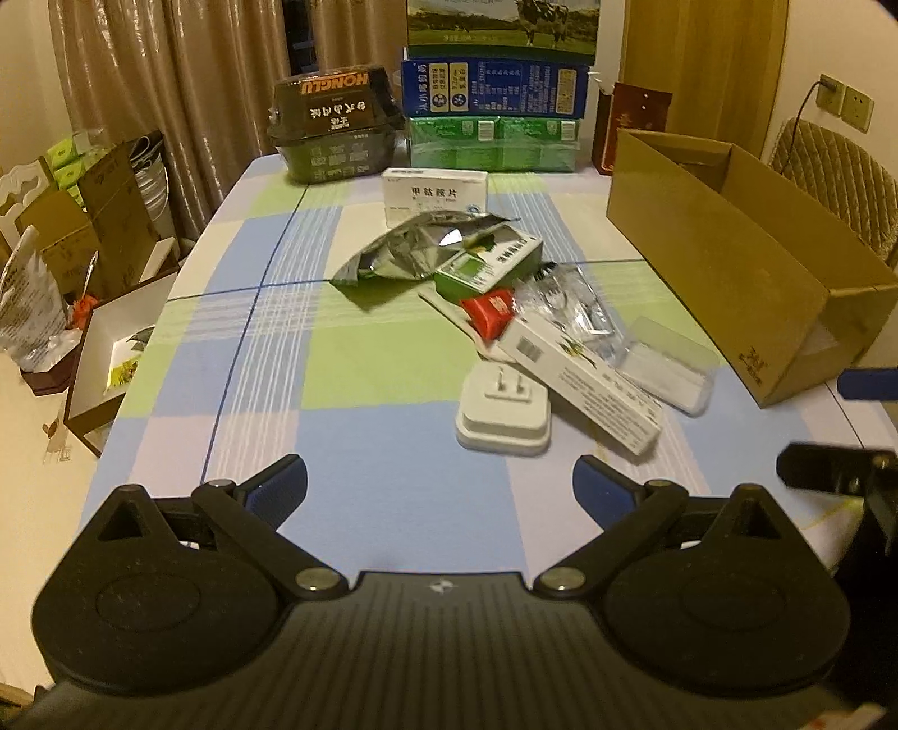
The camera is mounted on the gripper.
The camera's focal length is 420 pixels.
Pushing the dark HONGLU tub at <337, 124> to the white plug adapter moves it, in depth from the camera, closer
direction to move the long white medicine box at <581, 382> to reach the silver foil bag at <410, 253>, left or right: left
The silver foil bag at <410, 253> reaches the dark HONGLU tub at <337, 124> after moving, by the camera's directions, 11.9 cm to the left, 23.2 cm up and 12.2 cm forward.
In this photo, the way the white pill box at <435, 194> must go, left or right, to reach the long white medicine box at <581, 382> is right.
To reach the dark HONGLU tub at <337, 124>, the white plug adapter would have to move horizontally in the image, toward the left.
If the green box at <486, 267> were picked up and set down at the dark HONGLU tub at <337, 124>, it would have traveled across the image to the left.
